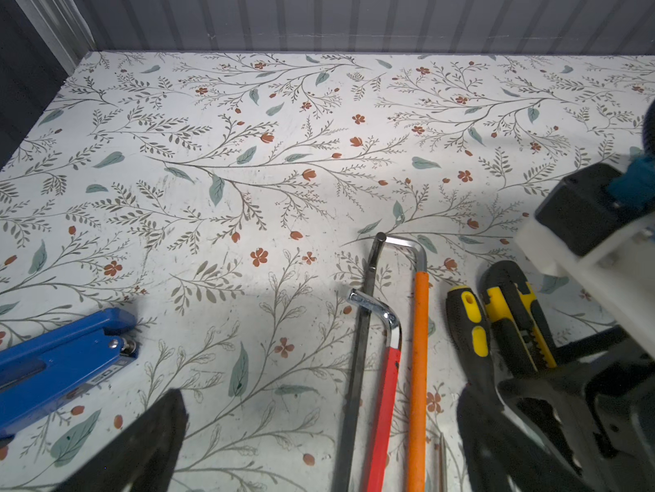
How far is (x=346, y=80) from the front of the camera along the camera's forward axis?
0.389 m

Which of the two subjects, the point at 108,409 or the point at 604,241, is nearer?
the point at 604,241

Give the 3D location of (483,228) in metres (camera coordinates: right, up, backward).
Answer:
(0.153, 0.016, -0.276)

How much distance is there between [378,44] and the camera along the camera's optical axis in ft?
1.516

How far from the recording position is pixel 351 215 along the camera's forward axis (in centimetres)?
27.8

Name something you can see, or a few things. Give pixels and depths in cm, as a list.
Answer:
- hex keys (416, 340): 21.3 cm

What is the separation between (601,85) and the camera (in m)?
0.404

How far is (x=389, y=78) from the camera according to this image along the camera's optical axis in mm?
397

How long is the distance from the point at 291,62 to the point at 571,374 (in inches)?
17.62

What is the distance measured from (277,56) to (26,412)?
454 millimetres

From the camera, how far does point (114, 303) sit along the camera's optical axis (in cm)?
22.5

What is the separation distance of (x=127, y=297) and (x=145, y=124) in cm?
21.4

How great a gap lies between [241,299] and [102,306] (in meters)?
0.114

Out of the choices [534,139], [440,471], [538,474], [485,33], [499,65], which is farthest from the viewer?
[485,33]

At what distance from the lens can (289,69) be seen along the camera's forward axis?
15.67 inches

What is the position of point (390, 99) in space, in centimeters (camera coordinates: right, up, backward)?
(8.4, 18.2, -37.2)

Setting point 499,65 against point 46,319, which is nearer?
point 46,319

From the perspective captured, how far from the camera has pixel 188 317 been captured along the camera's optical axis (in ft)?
0.730
